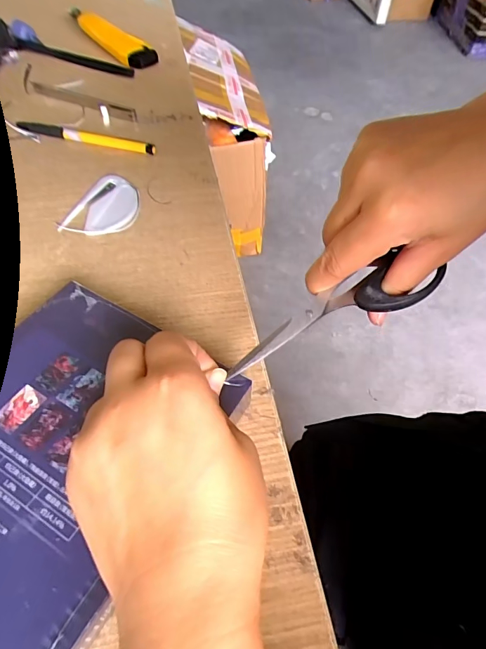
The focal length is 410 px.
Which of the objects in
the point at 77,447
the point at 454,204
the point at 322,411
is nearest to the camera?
the point at 77,447

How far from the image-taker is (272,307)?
1223 mm

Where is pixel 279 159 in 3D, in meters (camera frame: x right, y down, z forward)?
(0.150, -0.684, 1.698)

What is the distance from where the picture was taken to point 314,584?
183 millimetres

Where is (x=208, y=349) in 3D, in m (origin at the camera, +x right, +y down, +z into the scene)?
(-0.021, 0.016, 0.255)

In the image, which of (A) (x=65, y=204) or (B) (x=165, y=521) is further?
(A) (x=65, y=204)

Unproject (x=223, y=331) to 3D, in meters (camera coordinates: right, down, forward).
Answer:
(-0.012, 0.005, 0.264)

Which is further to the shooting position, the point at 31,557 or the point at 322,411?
the point at 322,411

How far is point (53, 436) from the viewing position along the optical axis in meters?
0.196

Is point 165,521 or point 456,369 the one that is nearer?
point 165,521

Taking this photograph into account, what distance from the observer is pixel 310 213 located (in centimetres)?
151.0

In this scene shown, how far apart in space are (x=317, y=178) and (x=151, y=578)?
169.1cm

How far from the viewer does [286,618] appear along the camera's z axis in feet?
0.577

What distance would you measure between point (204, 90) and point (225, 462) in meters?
1.116

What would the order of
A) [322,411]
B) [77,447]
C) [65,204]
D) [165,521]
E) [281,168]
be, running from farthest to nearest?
[281,168]
[322,411]
[65,204]
[77,447]
[165,521]

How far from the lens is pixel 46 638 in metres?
0.150

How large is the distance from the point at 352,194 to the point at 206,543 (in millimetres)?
155

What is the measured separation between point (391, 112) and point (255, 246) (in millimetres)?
1359

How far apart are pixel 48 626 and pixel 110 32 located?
1.936ft

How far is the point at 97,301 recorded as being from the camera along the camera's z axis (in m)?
0.241

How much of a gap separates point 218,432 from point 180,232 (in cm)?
20.7

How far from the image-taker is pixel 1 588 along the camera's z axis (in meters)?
0.159

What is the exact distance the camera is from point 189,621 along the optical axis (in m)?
0.115
